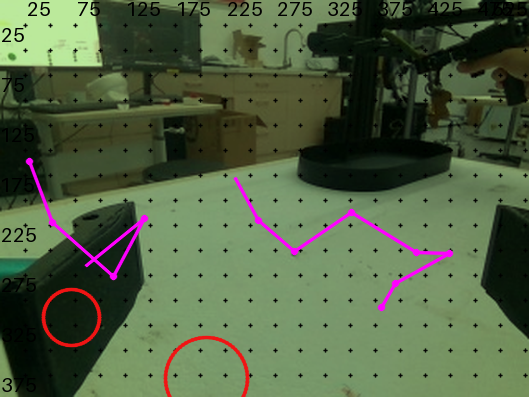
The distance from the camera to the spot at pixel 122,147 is two hundred centimetres.
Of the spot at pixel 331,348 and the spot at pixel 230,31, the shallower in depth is the spot at pixel 331,348.
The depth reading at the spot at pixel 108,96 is one hundred sixty-eight centimetres.
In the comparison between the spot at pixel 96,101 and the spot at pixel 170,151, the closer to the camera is the spot at pixel 96,101.
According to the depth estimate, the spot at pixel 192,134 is two hundred fifty centimetres from the camera.
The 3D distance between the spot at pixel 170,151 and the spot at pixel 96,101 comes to ninety-two centimetres.
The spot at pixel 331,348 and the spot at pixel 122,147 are two hundred two centimetres apart.
